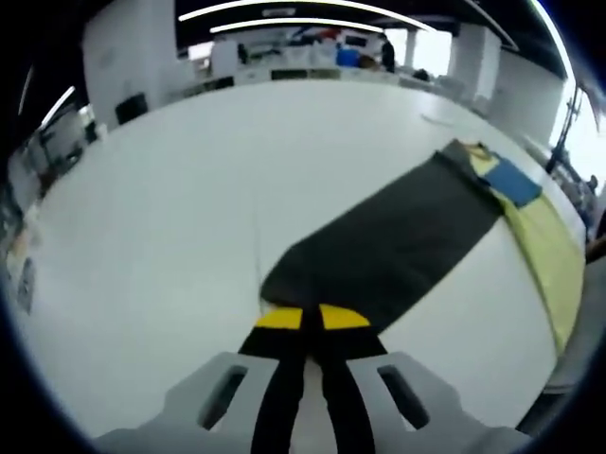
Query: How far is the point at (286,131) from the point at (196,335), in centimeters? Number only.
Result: 30.7
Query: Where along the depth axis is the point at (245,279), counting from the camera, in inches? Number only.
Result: 5.4
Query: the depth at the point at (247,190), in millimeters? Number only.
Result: 204
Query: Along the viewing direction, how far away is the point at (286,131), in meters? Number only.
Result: 0.309
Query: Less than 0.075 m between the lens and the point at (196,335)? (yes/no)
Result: no
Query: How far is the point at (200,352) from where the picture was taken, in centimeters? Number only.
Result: 9.7
